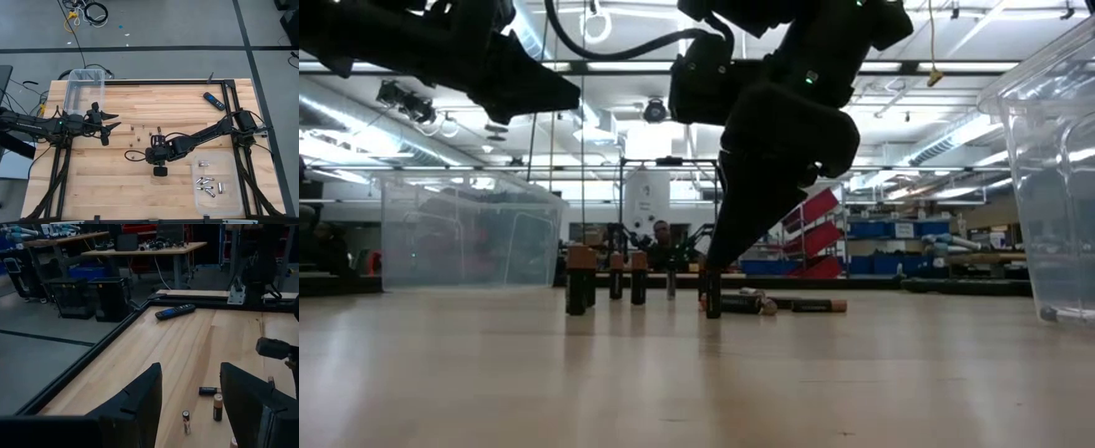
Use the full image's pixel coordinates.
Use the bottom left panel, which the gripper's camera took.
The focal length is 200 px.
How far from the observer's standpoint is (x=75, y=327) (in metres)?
2.724

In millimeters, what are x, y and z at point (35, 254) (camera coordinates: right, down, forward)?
(-1822, -1322, 3437)

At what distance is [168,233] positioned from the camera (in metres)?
2.962

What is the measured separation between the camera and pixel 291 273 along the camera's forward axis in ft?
10.184

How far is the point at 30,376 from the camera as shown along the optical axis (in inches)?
75.97

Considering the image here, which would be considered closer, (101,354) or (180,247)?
(101,354)

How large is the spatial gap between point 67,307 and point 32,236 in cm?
153.1

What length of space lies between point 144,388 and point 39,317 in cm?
354.6

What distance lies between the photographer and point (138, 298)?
3241mm

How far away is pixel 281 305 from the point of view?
57.9 cm

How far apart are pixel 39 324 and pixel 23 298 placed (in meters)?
1.550

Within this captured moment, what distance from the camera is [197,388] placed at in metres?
0.373

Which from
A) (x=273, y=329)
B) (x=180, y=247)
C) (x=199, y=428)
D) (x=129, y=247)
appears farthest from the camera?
(x=129, y=247)

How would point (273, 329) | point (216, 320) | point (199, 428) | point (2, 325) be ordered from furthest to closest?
point (2, 325) > point (216, 320) > point (273, 329) > point (199, 428)

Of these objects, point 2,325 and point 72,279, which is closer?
point 72,279

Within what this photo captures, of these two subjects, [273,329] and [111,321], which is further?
[111,321]

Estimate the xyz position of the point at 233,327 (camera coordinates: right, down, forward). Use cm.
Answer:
(23.5, -2.4, 54.5)

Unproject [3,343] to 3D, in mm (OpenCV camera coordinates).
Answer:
(-1761, 88, 2611)

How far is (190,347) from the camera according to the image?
493 mm

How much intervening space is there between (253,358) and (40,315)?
134.53 inches

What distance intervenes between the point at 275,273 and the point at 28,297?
165.79 inches

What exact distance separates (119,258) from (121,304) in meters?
1.472

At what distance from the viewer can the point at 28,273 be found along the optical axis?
3573mm
